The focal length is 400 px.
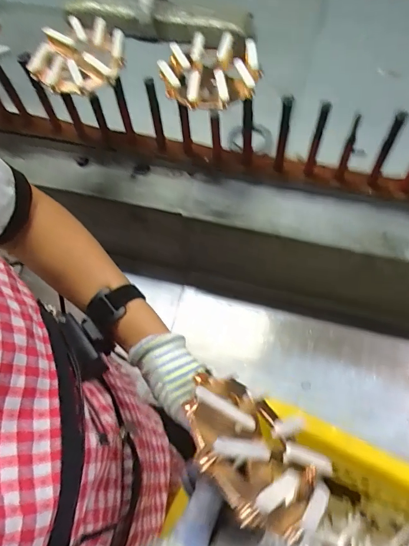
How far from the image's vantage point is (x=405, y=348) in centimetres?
70.1

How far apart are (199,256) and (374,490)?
1.573 feet

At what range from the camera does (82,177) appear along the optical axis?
0.730 m

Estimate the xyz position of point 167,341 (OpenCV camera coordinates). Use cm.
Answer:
(-3.4, 6.2, 36.3)

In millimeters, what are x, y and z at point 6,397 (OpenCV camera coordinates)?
(-131, 82, 261)

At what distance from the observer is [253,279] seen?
0.757 meters

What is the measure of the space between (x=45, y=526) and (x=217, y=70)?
52.7 centimetres

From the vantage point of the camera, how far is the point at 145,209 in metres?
0.695

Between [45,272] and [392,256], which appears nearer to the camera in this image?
[45,272]

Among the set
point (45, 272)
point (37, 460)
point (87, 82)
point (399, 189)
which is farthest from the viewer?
point (399, 189)

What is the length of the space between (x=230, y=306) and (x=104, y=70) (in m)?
0.455

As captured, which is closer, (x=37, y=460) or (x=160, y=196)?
(x=37, y=460)

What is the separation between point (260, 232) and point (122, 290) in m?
0.303

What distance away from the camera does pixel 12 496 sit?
240mm

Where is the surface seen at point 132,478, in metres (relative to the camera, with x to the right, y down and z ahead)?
(-0.076, 0.218, 0.419)

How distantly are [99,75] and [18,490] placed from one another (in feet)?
1.739

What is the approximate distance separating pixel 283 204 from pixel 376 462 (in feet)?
1.292

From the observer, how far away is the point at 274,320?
0.756 m

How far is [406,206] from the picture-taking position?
2.028 ft

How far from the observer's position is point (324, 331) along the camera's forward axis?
74.0cm

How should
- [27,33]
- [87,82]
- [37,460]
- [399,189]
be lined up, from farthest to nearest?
1. [27,33]
2. [399,189]
3. [87,82]
4. [37,460]

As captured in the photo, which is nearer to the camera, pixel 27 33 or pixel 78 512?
pixel 78 512

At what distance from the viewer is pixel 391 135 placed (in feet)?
1.801
